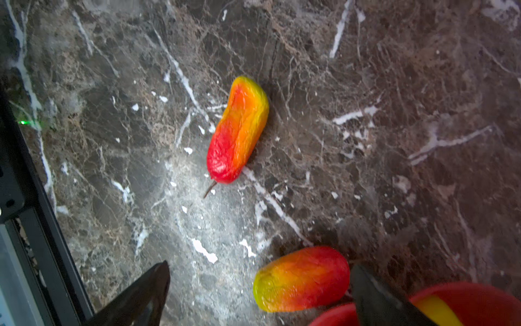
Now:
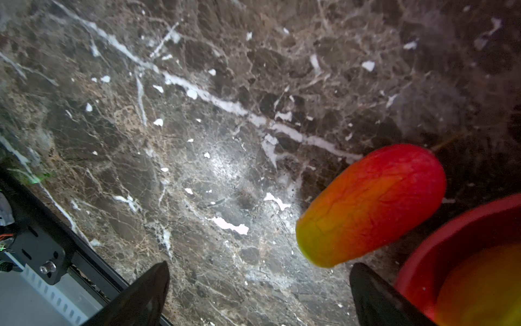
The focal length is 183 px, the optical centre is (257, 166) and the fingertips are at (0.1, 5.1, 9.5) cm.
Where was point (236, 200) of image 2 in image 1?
[218, 234]
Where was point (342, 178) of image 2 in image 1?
[297, 255]
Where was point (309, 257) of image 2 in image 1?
[258, 301]
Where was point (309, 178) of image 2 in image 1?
[276, 243]
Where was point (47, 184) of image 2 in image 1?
[47, 137]
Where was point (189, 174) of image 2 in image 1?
[191, 197]
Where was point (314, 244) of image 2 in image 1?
[266, 293]
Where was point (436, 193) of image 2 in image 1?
[342, 288]
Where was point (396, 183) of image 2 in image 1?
[326, 273]
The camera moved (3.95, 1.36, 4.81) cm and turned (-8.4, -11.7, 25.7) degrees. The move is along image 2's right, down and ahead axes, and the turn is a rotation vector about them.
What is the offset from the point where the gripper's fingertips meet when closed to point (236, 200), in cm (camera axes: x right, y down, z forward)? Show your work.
Same point in image 1: (218, 234)
Lens distortion: small
Without the rotation = (218, 234) rotated by (8.4, 11.7, -25.7) degrees = (281, 207)
Disparity in x = 281 - 236 = 45 px
Pixels from centre = 281 - 257 = 24 px
Depth = (focal length * move right - pixels from centre * move ahead) / disparity = (183 * 3.95 - 24 * 4.81) / 45 = (722.85 - 115.44) / 45 = 607.41 / 45 = 13.5 cm
Right of the camera = (x - centre x) * depth / focal length = (236 - 257) * 13.5 / 183 = -1.5 cm
Down from the camera = (y - centre y) * depth / focal length = (200 - 166) * 13.5 / 183 = 2.5 cm
Offset = (right, down, depth) - fingertips = (-1.5, 2.5, 13.5) - (0.1, 5.1, 9.5) = (-1.6, -2.6, 4.0) cm
Would the fingertips close on that exact spot? no
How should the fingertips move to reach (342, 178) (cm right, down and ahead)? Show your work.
Same point in image 1: (297, 255)
Lens distortion: small, but non-square pixels can throw off triangulation
Estimated depth ≈ 9.8 cm
Right of the camera = (x - centre x) * depth / focal length = (342 - 257) * 9.8 / 183 = 4.6 cm
Down from the camera = (y - centre y) * depth / focal length = (178 - 166) * 9.8 / 183 = 0.6 cm
Offset = (right, down, depth) - fingertips = (4.6, 0.6, 9.8) - (0.1, 5.1, 9.5) = (4.5, -4.5, 0.3) cm
Would the fingertips close on that exact spot? no
